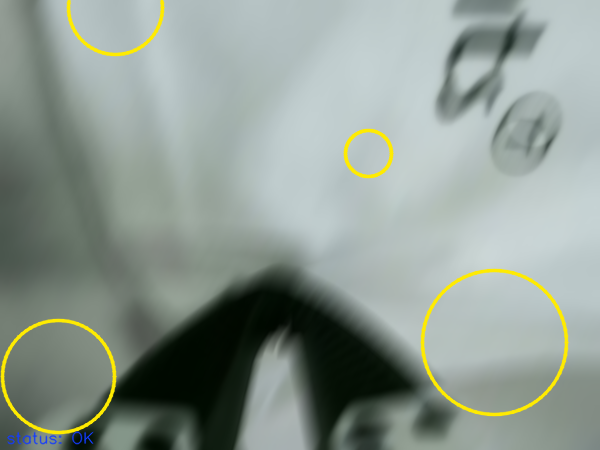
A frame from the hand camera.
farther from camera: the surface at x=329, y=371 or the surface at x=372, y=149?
The surface at x=372, y=149 is the more distant one.

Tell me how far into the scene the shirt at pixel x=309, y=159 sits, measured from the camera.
Somewhere near 12.9 cm.

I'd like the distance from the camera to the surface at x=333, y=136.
12.5 cm or so.

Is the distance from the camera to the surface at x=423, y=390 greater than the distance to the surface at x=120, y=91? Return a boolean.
False

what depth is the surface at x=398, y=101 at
The surface at x=398, y=101 sits about 12.3 cm away.

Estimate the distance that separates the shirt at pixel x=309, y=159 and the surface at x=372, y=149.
1.9 cm

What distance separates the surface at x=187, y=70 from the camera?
Depth: 11.3 cm.

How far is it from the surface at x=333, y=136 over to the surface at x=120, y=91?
They're about 5.9 cm apart.

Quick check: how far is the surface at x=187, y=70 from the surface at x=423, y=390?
It's about 9.6 cm.

